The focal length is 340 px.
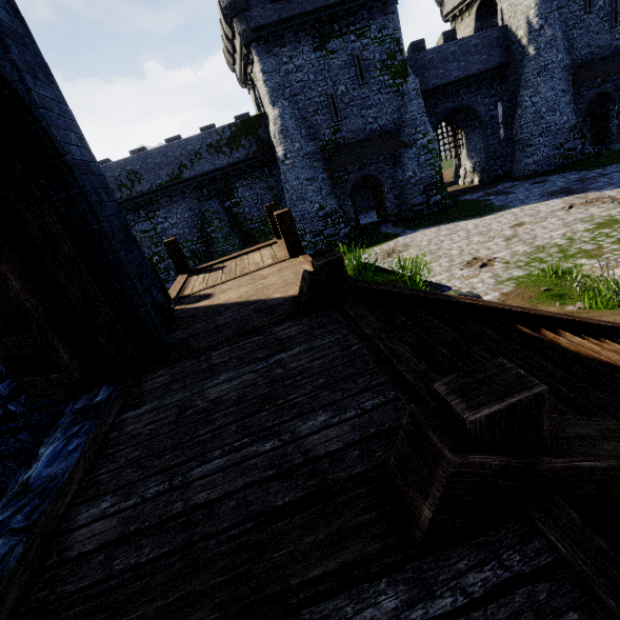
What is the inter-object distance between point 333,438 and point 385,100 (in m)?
26.5

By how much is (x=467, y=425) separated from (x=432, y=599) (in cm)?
69

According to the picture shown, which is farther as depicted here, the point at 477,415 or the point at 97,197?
the point at 97,197

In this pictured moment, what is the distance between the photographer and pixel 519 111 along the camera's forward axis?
2675 centimetres

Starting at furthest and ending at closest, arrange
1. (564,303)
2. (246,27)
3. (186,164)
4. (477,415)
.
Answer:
(186,164) → (246,27) → (564,303) → (477,415)

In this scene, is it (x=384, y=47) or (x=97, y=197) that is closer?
(x=97, y=197)

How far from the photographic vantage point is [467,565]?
144 cm

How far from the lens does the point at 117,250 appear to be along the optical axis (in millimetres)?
3919

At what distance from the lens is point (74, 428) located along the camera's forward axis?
3.47m

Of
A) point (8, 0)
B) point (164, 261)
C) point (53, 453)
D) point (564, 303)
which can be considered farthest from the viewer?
point (164, 261)

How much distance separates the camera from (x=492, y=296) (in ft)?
36.8

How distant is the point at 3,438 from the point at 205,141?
24.3m

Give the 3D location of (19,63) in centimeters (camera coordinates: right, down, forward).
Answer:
(-325, -276, 367)

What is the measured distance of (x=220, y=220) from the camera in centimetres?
2566

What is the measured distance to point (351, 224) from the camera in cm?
2553

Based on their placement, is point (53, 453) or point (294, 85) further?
point (294, 85)

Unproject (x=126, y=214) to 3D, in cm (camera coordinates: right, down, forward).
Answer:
(-1389, -728, 2516)

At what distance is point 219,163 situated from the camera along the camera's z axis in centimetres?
2481

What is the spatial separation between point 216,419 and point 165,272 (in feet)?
88.4

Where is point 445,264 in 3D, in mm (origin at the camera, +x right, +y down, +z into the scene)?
(5913, -1999, 14744)

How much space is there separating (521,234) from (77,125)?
1665 cm

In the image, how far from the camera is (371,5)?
2084cm

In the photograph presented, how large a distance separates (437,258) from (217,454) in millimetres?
15173
